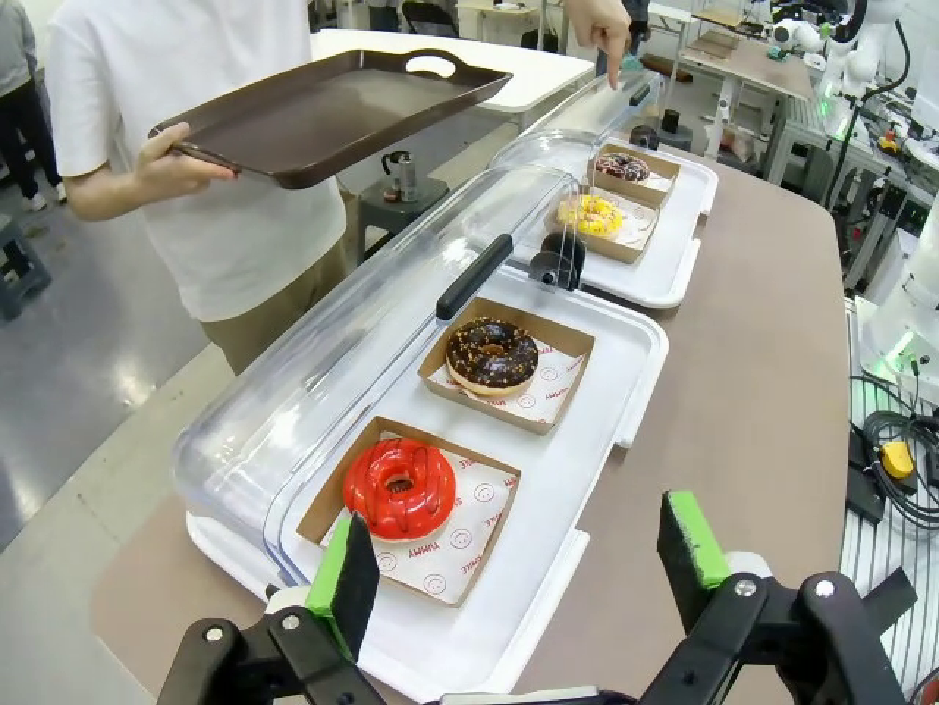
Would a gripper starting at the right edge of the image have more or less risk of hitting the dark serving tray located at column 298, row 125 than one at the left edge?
Less.
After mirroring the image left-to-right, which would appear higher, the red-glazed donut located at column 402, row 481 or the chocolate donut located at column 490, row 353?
The chocolate donut.
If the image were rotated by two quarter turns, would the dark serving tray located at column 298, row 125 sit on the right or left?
Right.
